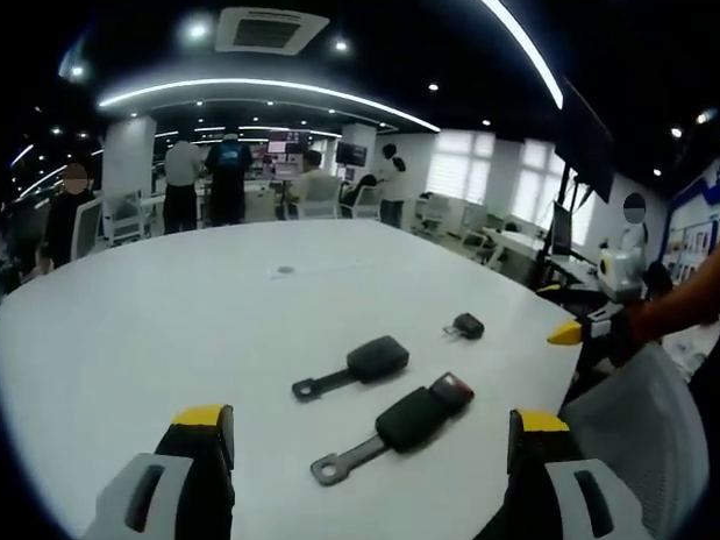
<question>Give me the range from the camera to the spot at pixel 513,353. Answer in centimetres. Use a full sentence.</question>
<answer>The z-distance from the camera to the spot at pixel 513,353 is 37.7cm.</answer>
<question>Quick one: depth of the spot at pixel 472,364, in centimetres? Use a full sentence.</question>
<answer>The distance from the camera to the spot at pixel 472,364 is 34.0cm.</answer>
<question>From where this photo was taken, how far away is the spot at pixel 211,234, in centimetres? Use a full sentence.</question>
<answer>Along the camera's viewing axis, the spot at pixel 211,234 is 81.7cm out.</answer>
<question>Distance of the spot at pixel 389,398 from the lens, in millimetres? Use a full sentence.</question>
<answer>The spot at pixel 389,398 appears at a camera distance of 267mm.</answer>
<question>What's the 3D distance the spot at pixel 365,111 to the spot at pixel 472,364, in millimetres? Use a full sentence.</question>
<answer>Measured point to point, the spot at pixel 365,111 and the spot at pixel 472,364 are 6088mm apart.</answer>
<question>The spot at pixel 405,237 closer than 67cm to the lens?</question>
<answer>no</answer>
